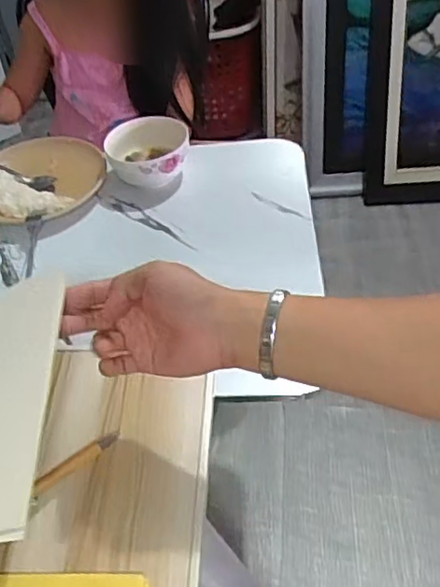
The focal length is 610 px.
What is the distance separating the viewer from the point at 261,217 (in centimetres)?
86.3

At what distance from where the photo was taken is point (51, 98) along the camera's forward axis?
1.178 m

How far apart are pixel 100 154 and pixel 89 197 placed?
104 millimetres

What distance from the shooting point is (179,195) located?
0.883 m

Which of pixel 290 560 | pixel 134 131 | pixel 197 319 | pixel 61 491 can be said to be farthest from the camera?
pixel 290 560

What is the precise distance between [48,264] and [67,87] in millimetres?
499

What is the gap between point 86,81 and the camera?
1169 millimetres

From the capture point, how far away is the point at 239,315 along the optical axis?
1.403ft

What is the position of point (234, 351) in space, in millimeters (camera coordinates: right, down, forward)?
(10, 41, 427)

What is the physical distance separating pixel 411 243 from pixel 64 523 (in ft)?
5.089

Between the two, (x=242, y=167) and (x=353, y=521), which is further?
(x=353, y=521)

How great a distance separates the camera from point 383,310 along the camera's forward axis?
0.395m

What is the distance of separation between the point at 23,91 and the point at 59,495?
909mm

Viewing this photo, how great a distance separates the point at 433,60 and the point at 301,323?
160.4cm

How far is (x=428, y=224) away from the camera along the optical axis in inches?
73.48

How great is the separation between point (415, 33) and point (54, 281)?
1395 mm

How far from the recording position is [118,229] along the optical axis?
872 millimetres

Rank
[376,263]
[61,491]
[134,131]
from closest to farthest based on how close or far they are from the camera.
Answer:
[61,491]
[134,131]
[376,263]

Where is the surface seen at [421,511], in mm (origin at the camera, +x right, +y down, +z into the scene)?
(402, 436, 1225)

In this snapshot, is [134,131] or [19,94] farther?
[19,94]

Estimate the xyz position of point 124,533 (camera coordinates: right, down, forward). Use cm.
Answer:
(-7.3, 18.4, 45.7)

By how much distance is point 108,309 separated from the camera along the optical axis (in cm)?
45.9

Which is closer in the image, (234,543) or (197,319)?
(197,319)
